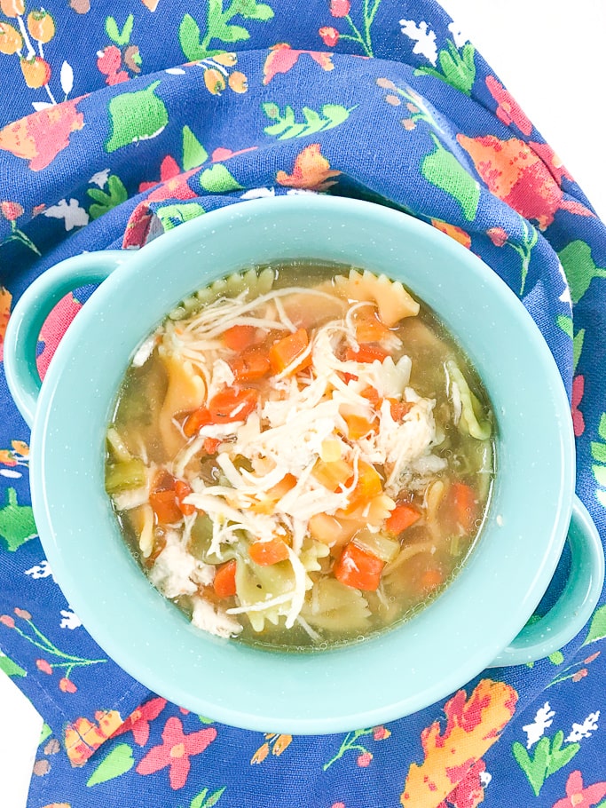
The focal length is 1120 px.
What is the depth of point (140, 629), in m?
0.29
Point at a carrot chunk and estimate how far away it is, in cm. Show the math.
Position in the image: (364, 487)
Edge pixels: (352, 512), (373, 466)
Apparent size = √((373 - 352)² + (512 - 466)²) = 51 px
Actual size ≈ 1.4 cm
Depth = focal length · actual size / apparent size = 1120 · 1.4 / 51 = 30.7 cm
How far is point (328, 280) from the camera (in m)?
0.30
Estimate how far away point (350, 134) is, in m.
0.30
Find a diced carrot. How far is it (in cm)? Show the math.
Position in the image: (358, 568)
Edge pixels: (340, 558), (380, 582)
Apparent size = √((380 - 340)² + (582 - 558)²) = 47 px
Actual size ≈ 1.3 cm
Depth = focal length · actual size / apparent size = 1120 · 1.3 / 47 = 31.0 cm
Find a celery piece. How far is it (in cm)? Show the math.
Position in the image: (377, 544)
Edge pixels: (356, 535), (397, 553)
Apparent size = √((397 - 356)² + (553 - 535)²) = 45 px
Actual size ≈ 1.2 cm
Depth = focal length · actual size / apparent size = 1120 · 1.2 / 45 = 29.9 cm
